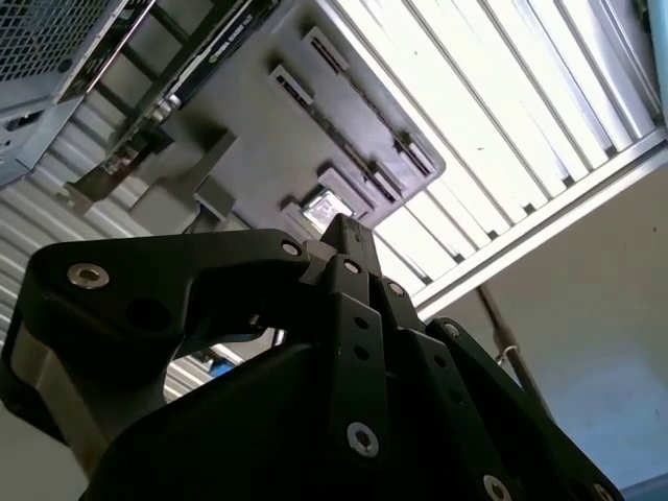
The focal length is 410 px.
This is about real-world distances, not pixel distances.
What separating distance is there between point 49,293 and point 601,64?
0.388 metres

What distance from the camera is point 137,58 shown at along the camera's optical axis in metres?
0.321

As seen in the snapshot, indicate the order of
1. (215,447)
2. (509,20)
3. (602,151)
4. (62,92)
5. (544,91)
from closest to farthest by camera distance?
(215,447) < (62,92) < (509,20) < (544,91) < (602,151)

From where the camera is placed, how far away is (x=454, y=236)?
400 mm

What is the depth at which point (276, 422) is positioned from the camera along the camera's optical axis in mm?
68

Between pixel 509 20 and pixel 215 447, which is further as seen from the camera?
pixel 509 20

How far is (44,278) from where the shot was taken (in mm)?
68

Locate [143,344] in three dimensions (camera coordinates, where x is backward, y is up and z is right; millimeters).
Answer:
(-67, -16, -31)

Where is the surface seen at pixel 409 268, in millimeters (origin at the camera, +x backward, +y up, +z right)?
(-419, -19, 78)

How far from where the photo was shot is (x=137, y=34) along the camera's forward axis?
0.312 meters

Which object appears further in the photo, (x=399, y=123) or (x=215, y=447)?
(x=399, y=123)

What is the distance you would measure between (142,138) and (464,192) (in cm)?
27.6

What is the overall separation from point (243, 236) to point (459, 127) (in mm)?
288

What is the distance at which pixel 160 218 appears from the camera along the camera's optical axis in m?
0.232

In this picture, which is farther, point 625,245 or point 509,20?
point 625,245

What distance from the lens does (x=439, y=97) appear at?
33.2 cm

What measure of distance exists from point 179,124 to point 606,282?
42.39 inches

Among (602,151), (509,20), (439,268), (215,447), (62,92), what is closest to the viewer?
(215,447)

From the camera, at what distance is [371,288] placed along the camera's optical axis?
0.122m

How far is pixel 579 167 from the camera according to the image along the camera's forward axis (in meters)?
0.362

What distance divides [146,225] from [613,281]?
113.0 centimetres

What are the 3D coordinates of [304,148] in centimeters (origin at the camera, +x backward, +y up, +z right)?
(-34.8, 8.5, -2.4)

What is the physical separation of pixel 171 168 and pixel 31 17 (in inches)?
6.83
